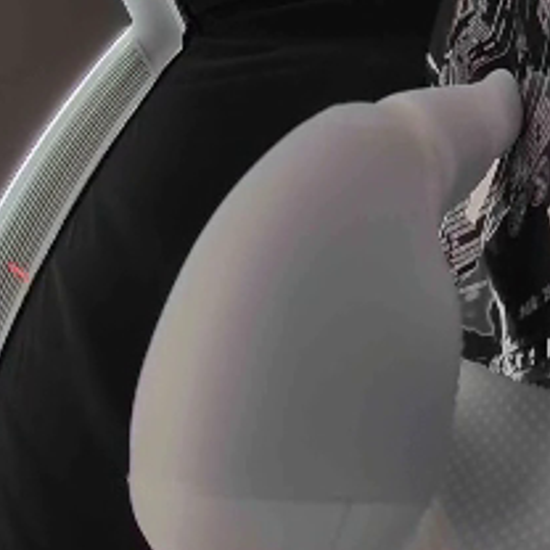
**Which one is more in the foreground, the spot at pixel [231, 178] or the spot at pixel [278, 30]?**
the spot at pixel [231, 178]

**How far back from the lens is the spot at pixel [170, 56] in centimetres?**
134.7 centimeters

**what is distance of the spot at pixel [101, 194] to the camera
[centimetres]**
121.2 centimeters

